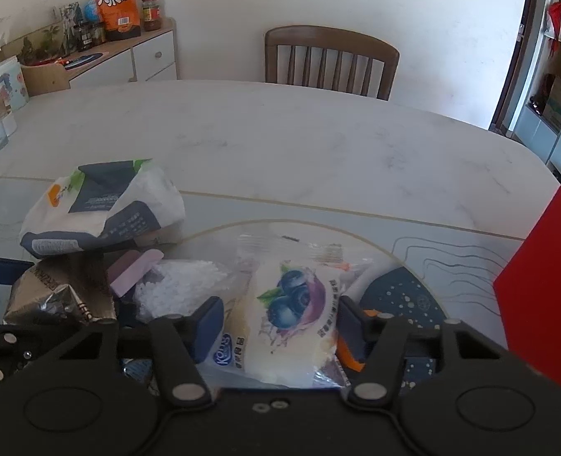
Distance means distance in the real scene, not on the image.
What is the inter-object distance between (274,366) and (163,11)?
1.261 m

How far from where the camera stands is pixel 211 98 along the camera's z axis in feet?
1.422

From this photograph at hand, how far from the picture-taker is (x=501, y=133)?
7.515 feet

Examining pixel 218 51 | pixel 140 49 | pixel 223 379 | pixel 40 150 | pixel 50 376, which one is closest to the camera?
pixel 50 376

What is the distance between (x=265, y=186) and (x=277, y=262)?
5.31 inches

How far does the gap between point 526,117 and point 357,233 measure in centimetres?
300.6

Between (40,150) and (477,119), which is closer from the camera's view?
(40,150)

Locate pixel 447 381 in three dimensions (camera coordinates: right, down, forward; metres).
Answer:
(0.037, 0.034, 0.054)

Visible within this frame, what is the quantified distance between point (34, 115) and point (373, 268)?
2.156ft

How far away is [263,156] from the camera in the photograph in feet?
1.060

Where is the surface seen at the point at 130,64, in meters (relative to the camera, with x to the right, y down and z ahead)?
(-0.454, -0.496, 0.755)

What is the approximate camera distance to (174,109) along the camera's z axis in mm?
405

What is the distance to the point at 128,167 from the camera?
0.600ft

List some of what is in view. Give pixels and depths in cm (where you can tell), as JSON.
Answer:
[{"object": "clear-wrapped blueberry bread packet", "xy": [291, 313]}, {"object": "wooden chair", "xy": [332, 39], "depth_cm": 88.1}]

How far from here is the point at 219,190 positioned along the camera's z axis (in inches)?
11.01

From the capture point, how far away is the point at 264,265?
0.164m

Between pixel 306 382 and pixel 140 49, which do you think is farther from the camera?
pixel 140 49

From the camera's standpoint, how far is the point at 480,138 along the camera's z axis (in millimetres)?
415
